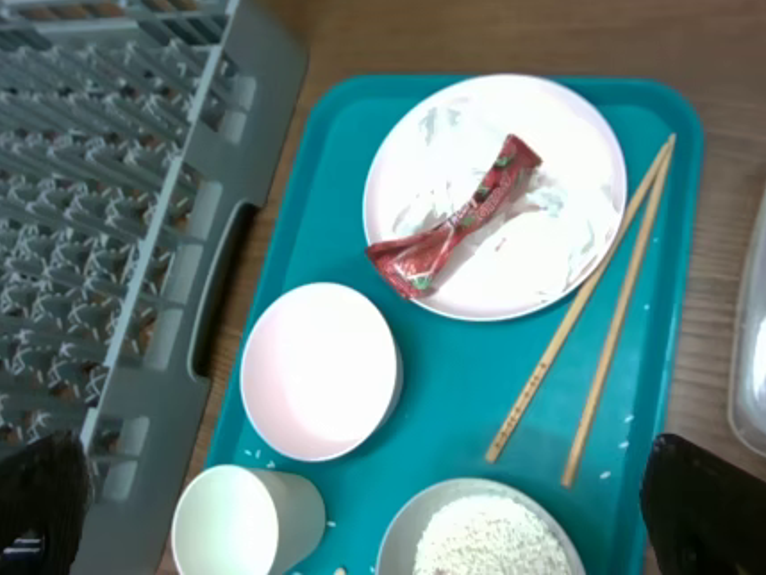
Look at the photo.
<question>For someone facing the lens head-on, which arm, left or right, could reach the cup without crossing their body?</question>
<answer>right</answer>
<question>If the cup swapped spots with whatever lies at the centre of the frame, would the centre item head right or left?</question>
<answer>left</answer>
